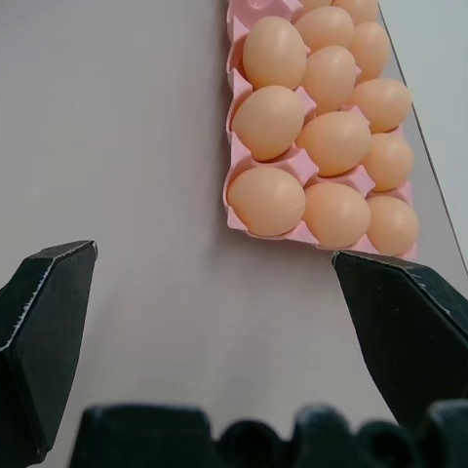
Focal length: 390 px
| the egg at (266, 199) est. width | 4 centimetres |
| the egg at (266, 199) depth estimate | 20 centimetres |
